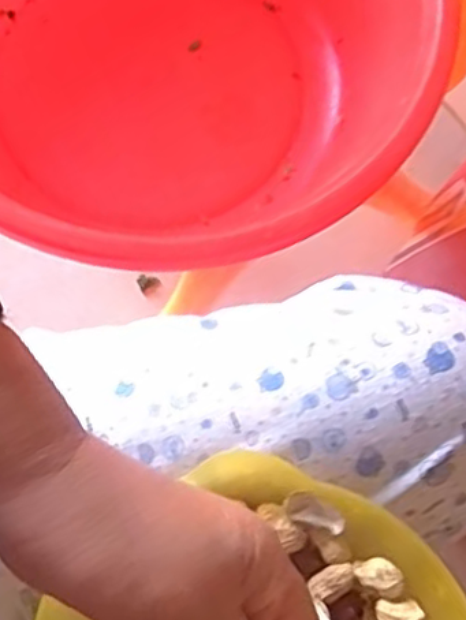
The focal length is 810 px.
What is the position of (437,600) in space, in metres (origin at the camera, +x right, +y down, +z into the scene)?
(0.081, 0.118, 0.338)

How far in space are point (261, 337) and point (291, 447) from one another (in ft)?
0.18

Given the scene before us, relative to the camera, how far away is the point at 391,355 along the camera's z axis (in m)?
0.36

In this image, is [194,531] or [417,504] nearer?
[194,531]

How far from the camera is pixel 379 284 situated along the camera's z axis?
41.2 centimetres

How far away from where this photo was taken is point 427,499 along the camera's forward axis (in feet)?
1.21

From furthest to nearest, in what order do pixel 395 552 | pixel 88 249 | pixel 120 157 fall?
pixel 120 157 > pixel 88 249 > pixel 395 552

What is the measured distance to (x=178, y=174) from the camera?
58.7cm

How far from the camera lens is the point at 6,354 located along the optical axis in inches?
9.70

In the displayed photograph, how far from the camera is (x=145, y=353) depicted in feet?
1.29

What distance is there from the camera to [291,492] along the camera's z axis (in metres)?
0.35

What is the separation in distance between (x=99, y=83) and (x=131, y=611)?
1.455 feet

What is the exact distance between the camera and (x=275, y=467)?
1.152 ft

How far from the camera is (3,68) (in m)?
0.58

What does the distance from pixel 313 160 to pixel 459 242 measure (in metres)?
0.12

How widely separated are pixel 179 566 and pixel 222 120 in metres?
0.42

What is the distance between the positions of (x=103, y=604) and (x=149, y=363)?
159 millimetres

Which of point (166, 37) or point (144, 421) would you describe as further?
point (166, 37)

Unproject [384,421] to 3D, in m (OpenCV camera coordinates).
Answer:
(0.063, 0.048, 0.355)

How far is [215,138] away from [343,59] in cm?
11.4

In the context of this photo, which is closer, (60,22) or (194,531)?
(194,531)

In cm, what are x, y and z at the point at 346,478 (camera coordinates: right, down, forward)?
(4.8, 7.4, 36.0)

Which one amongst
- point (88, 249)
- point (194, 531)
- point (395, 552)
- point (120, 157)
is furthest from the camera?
point (120, 157)
